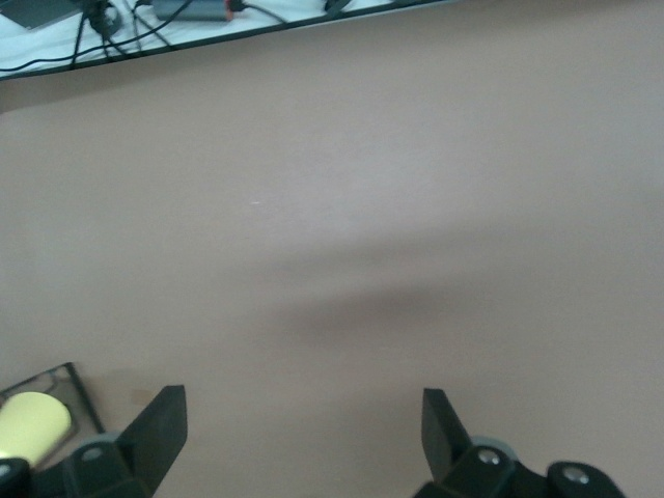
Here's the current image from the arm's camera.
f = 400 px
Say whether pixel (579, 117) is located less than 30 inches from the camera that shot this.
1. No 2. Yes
2
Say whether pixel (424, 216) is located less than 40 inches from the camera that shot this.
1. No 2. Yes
2
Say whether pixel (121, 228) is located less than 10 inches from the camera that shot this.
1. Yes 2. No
2
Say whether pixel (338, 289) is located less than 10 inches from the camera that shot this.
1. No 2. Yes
1
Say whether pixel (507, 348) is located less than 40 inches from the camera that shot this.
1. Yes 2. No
1
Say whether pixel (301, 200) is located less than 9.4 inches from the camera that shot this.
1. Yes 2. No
2
